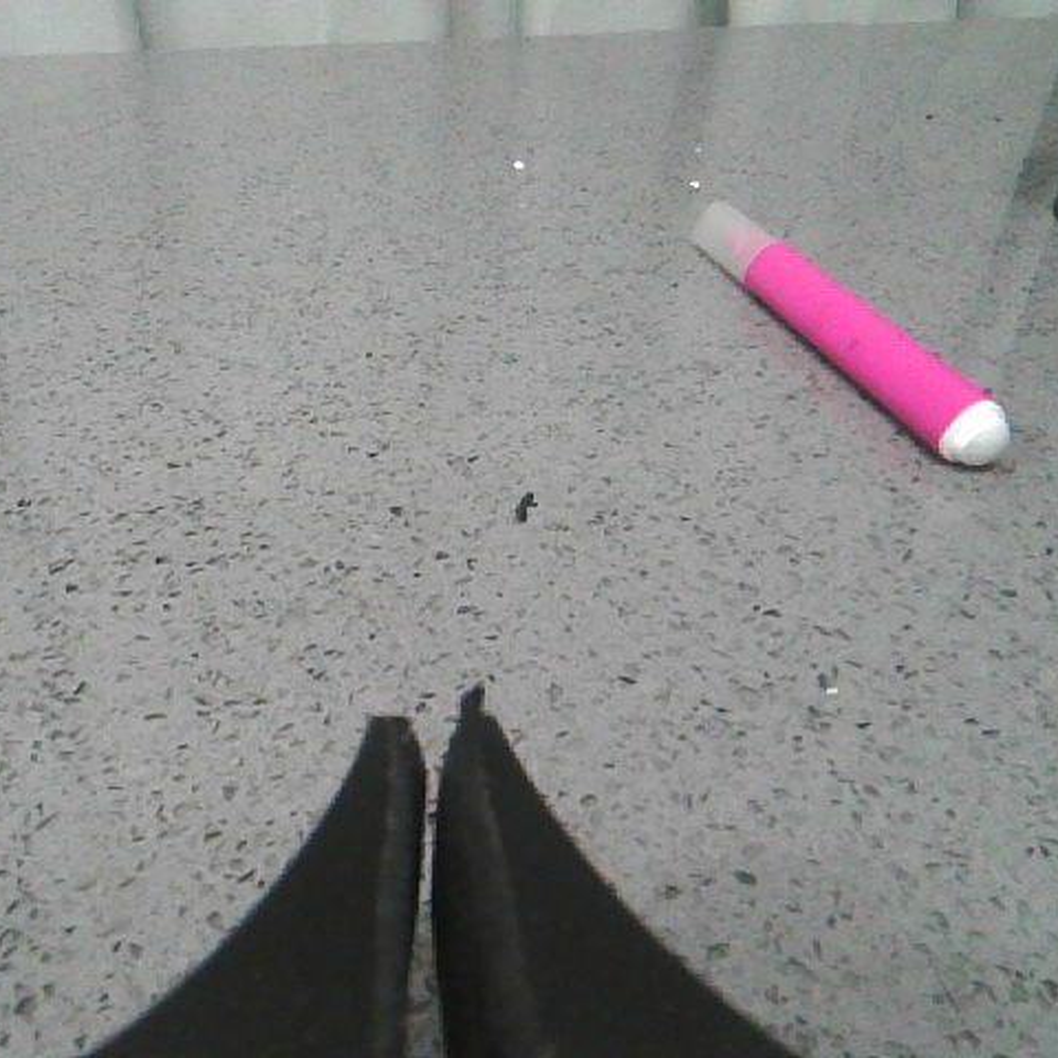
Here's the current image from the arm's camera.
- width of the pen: 0.016 m
